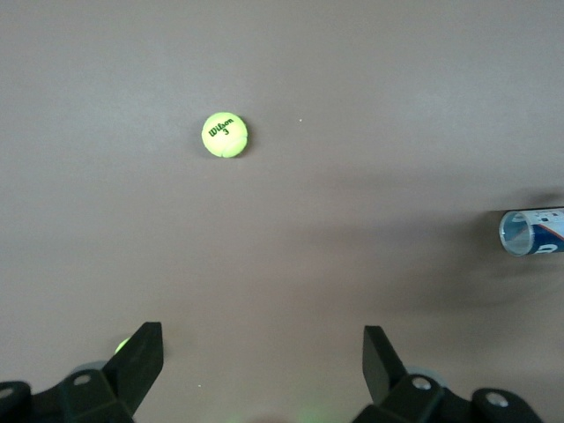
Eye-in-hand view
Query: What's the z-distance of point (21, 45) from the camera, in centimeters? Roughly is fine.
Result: About 52 cm.
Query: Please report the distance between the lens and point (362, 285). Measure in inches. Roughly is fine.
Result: About 25 in.
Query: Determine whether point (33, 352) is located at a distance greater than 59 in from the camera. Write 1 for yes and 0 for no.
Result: 0
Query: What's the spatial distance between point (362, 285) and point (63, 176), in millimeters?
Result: About 551 mm.
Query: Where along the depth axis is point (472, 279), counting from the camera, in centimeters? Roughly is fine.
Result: About 63 cm.
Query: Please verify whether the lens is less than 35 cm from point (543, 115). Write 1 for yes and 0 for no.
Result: 0
